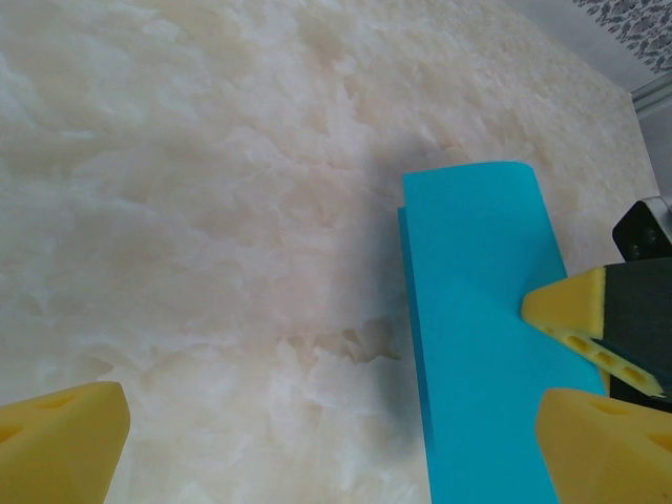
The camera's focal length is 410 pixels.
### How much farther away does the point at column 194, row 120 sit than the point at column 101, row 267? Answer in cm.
4.6 centimeters.

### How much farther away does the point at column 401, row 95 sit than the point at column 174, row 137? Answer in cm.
11.9 centimeters.

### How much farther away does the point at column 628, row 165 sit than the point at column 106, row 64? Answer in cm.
37.9 centimeters.

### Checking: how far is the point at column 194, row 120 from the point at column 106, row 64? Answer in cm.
5.0 centimeters.

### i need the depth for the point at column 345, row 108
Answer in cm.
29.8 centimeters.

